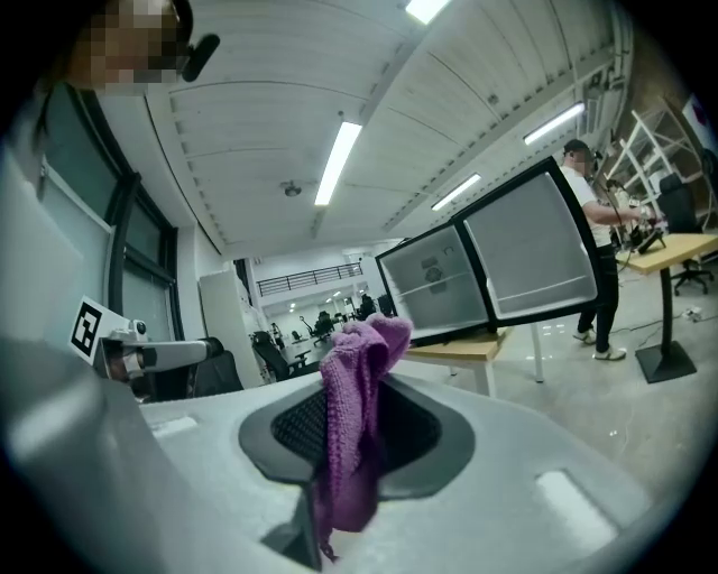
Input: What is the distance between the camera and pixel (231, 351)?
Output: 1.46 m.
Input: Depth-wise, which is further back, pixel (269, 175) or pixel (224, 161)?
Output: Pixel (269, 175).
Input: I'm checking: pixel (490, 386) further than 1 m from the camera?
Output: No.
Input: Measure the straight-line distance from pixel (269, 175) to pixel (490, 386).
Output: 2.67 m.
